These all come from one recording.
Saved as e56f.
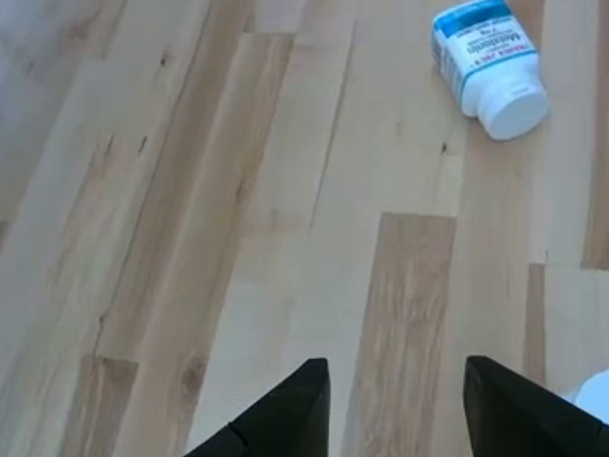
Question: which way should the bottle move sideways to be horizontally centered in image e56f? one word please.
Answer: left

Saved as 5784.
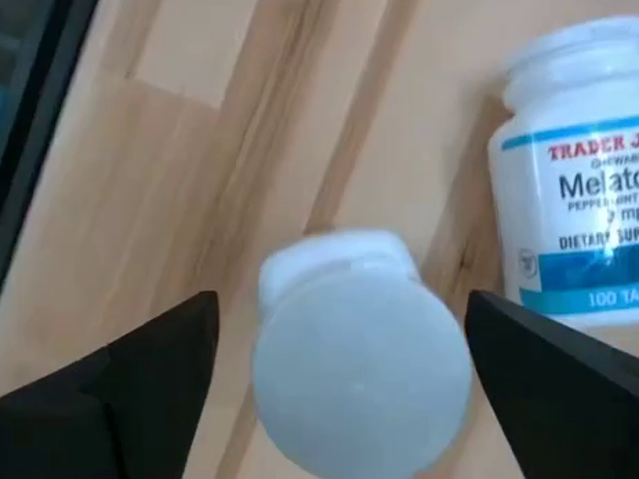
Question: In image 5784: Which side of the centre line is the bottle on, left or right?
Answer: right

